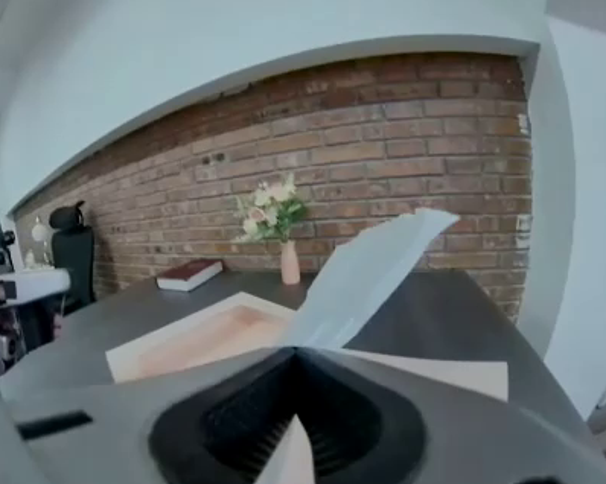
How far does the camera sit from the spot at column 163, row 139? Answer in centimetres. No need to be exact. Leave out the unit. 87
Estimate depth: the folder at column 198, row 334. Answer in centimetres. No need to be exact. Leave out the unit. 40
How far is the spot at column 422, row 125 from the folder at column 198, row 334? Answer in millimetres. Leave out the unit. 791
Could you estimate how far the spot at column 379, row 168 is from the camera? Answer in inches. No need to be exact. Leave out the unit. 26
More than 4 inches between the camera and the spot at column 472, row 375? Yes
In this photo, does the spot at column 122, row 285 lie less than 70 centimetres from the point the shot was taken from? No
